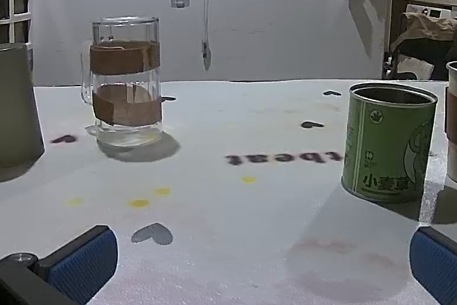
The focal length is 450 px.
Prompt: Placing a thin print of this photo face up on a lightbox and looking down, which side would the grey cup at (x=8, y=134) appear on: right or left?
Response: left

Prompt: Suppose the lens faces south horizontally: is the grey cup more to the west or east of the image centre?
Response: east

